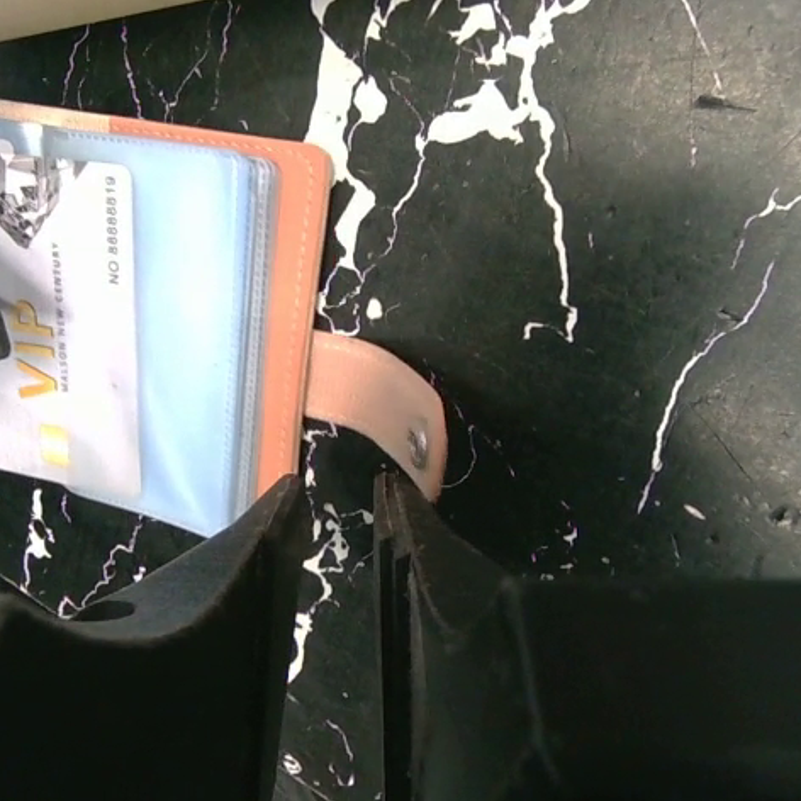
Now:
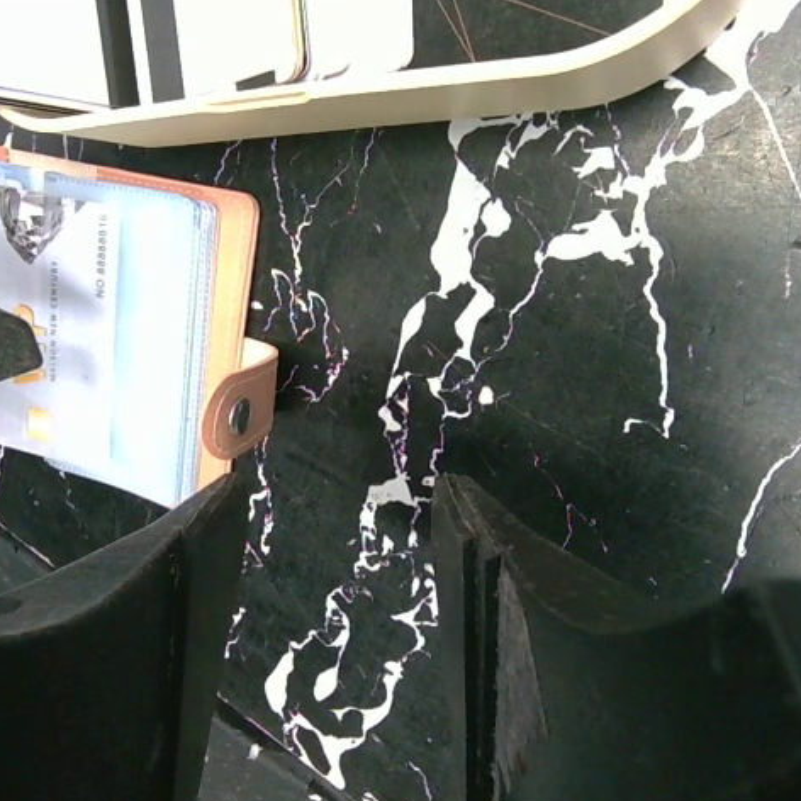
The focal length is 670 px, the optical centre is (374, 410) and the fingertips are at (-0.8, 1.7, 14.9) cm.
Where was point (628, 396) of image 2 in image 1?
[527, 296]
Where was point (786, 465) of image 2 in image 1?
[700, 363]
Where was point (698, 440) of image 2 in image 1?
[604, 341]
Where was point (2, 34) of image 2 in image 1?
out of view
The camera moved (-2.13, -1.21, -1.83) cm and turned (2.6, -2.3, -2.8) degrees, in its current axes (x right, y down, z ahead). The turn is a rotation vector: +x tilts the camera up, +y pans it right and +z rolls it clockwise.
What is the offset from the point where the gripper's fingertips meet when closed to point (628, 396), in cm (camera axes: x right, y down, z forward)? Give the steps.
In image 1: (527, 296)
Lens distortion: small
With the camera's turn undone = (527, 296) rotated by (-2.6, 2.3, 2.8) degrees = (559, 334)
Shift in x = 559 - 628 = -69 px
Pixels from centre = 559 - 374 = 185 px
Depth = (focal length · move right - pixels from centre · move ahead) / shift = (670 · (-2.13) - 185 · (-1.83)) / (-69) = (-1427.1 - (-338.55)) / (-69) = -1088.55 / (-69) = 15.8 cm
Right of the camera = (x - centre x) · depth / focal length = (628 - 374) · 15.8 / 670 = 6.0 cm
Down from the camera = (y - centre y) · depth / focal length = (396 - 410) · 15.8 / 670 = -0.3 cm
Offset = (right, down, depth) - fingertips = (6.0, -0.3, 15.8) - (-0.8, 1.7, 14.9) = (6.8, -2.0, 0.9) cm
Is that point where the fingertips would close? no
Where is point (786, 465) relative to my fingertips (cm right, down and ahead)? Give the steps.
In image 1: (700, 363)
Lens distortion: small
With the camera's turn undone = (700, 363) rotated by (-2.6, 2.3, 2.8) degrees = (735, 410)
Shift in y = 410 - 465 = -55 px
Pixels from centre = 410 - 410 = 0 px
Depth = (focal length · move down - pixels from centre · move ahead) / shift = (670 · (-1.21) - 0 · (-1.83)) / (-55) = (-810.7 - 0) / (-55) = -810.7 / (-55) = 14.7 cm
Right of the camera ≈ 9.2 cm
Down from the camera ≈ 1.2 cm
Offset = (right, down, depth) - fingertips = (9.2, 1.2, 14.7) - (-0.8, 1.7, 14.9) = (10.0, -0.5, -0.2) cm
Is that point where the fingertips would close? no
